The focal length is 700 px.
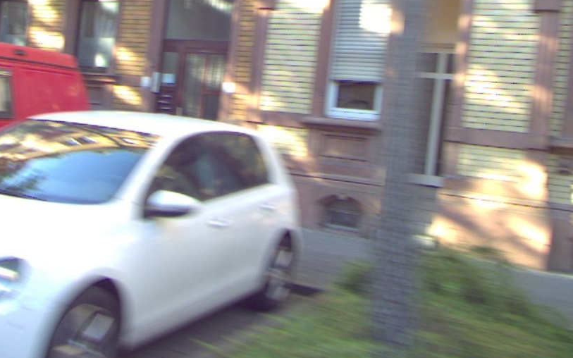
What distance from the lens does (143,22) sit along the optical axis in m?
11.8

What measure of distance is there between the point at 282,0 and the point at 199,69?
10.4 ft

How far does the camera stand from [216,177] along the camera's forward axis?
479 cm

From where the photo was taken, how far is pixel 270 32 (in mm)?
10743

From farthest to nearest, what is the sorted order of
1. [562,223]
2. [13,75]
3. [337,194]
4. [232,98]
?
1. [232,98]
2. [337,194]
3. [562,223]
4. [13,75]

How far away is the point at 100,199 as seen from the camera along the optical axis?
3841 millimetres

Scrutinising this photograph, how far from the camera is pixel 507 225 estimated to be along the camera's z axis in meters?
9.34

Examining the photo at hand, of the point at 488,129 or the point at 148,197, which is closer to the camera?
the point at 148,197

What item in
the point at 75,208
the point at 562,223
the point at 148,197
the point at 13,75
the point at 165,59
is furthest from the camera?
the point at 165,59

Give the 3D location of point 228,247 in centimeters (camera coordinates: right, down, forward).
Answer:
(-41, 45, 480)

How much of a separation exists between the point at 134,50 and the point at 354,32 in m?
3.87

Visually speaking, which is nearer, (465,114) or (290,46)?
(465,114)

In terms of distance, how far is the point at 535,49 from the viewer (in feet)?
30.8

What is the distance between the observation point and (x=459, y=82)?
31.3 feet

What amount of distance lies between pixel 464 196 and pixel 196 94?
585 cm

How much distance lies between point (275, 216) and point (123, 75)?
7.21m

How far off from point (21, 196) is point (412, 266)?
2.19m

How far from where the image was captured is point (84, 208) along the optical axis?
3645 millimetres

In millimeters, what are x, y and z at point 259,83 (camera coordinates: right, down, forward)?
(-444, -1436, 10812)

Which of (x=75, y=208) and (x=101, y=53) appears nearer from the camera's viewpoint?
(x=75, y=208)

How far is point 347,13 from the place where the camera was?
10.5 metres

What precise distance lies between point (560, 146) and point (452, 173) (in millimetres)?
1316

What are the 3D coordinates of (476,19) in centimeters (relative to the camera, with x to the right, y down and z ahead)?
(251, -207, 965)
